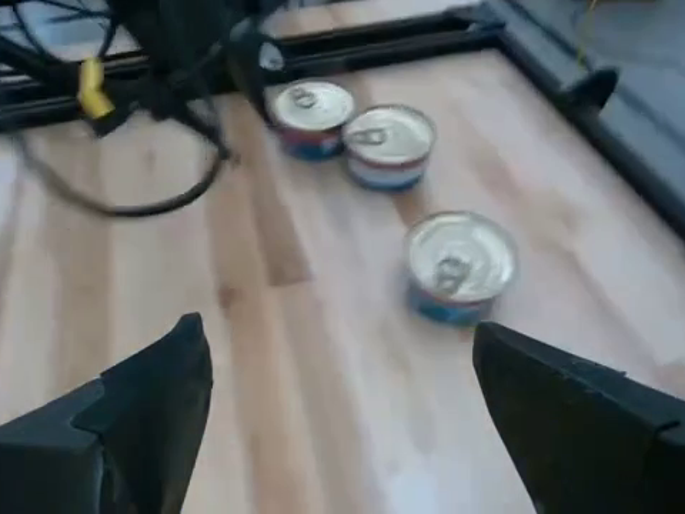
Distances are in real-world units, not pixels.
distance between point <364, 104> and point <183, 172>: 219 mm.
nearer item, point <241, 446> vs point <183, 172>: Point <241, 446>.
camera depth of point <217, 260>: 395 mm.
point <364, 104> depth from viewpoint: 532 mm.
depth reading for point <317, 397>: 326 mm.
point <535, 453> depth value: 85 mm.
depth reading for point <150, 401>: 68 mm.
